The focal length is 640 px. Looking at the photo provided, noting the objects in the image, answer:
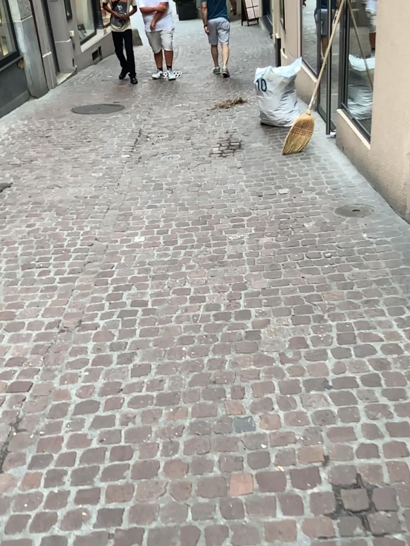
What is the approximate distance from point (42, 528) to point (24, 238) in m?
2.75

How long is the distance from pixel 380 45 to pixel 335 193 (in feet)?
3.58

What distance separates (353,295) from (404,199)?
1127mm

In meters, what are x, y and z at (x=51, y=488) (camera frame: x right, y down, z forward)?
(-0.53, 0.75, 2.24)

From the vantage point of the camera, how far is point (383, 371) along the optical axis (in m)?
2.67

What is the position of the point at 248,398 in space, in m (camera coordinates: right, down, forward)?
(0.17, 0.51, 2.60)

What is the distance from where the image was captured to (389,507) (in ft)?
6.58

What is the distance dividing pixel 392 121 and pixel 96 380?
2.69 m

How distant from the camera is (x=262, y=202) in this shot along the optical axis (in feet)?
15.7

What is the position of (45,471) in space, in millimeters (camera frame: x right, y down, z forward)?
(-577, 717, 2327)

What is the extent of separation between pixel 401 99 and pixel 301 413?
2381 mm

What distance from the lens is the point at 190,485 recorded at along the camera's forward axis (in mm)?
2181

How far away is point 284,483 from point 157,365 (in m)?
0.94

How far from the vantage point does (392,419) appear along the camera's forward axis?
93.7 inches

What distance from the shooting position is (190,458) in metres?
2.31

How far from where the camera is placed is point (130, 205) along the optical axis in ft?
16.3

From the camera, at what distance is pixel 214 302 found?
11.2 ft

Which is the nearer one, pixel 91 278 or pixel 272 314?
pixel 272 314

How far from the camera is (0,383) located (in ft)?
9.48
